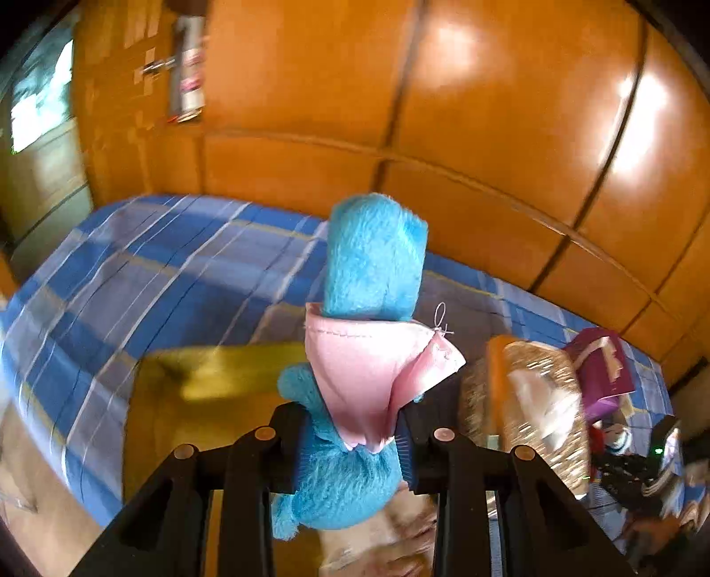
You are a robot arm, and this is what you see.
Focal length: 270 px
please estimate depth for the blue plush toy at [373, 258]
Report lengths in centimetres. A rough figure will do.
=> 9 centimetres or so.
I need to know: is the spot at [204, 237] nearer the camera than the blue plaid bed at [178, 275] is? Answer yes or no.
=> no
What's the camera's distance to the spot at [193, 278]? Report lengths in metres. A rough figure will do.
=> Around 0.36 metres.
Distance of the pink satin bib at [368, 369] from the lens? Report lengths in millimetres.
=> 91 millimetres from the camera.
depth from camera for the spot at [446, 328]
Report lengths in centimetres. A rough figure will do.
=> Close to 37 centimetres.
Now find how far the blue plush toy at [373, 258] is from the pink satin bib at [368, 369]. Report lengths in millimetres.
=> They're about 37 millimetres apart.
